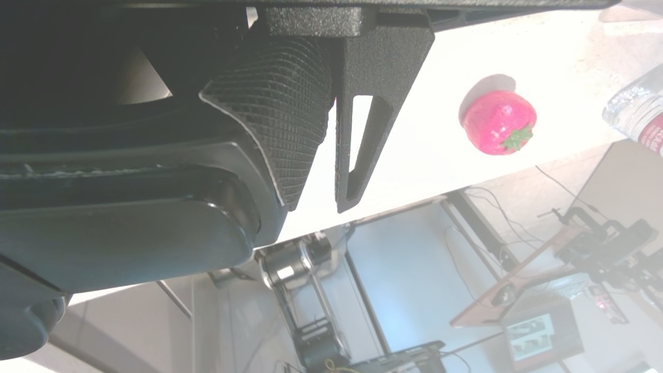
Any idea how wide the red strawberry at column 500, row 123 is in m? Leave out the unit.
0.081
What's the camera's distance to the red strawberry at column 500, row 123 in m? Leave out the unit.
0.374
